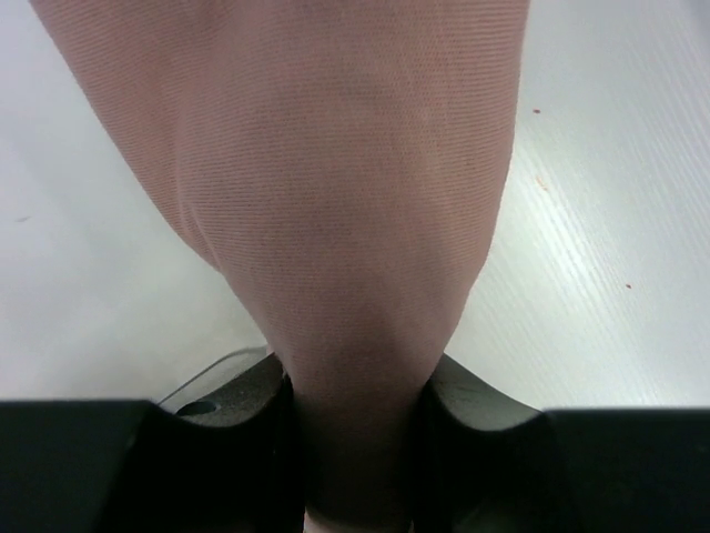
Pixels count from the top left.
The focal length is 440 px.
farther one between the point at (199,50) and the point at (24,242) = point at (24,242)
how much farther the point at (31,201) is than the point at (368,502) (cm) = 22.0
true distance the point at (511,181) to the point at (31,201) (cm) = 34.9
